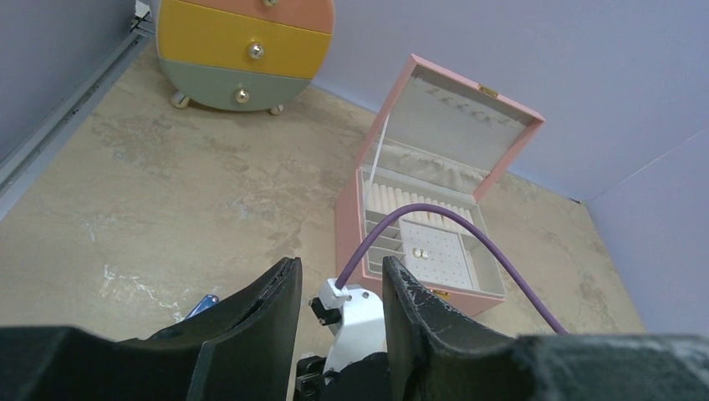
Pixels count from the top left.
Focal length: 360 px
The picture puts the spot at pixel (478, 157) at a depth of 22 in.
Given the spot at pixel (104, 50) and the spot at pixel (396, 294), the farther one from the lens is the spot at pixel (104, 50).
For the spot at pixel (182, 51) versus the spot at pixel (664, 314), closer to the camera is the spot at pixel (182, 51).
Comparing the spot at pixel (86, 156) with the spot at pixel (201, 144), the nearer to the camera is the spot at pixel (86, 156).
